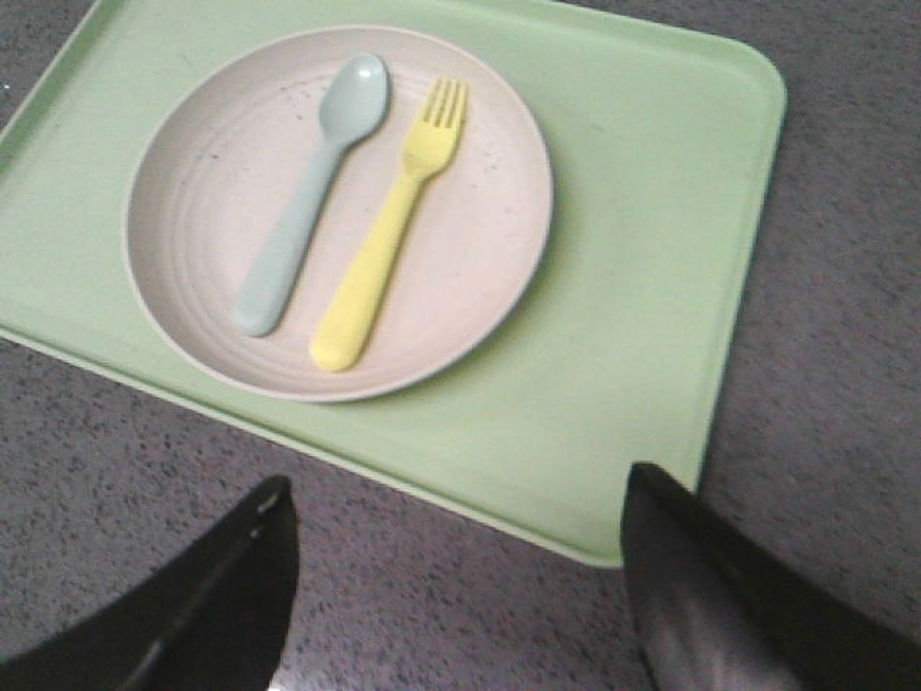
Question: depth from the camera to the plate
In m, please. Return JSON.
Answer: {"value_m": 0.363}

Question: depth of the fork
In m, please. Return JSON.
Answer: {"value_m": 0.316}

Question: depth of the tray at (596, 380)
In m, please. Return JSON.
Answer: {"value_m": 0.306}

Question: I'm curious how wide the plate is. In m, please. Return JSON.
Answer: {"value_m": 0.194}

